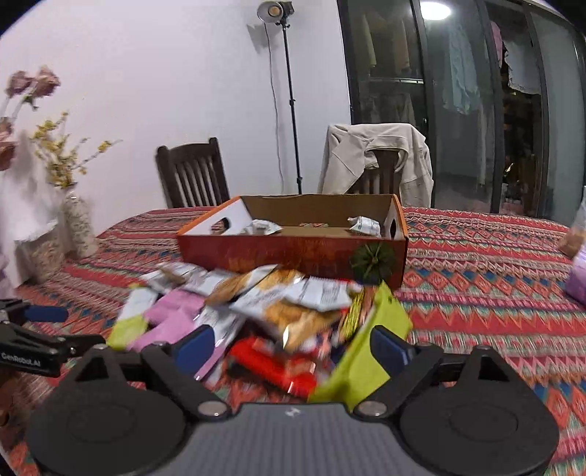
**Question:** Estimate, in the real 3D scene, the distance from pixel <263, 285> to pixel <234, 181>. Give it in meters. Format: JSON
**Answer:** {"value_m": 1.25}

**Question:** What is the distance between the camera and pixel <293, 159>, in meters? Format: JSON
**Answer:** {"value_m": 1.77}

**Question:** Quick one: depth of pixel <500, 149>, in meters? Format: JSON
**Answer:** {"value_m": 1.44}

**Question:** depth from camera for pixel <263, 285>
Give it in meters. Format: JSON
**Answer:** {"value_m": 0.28}

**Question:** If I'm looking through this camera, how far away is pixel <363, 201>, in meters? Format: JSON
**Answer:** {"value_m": 0.49}

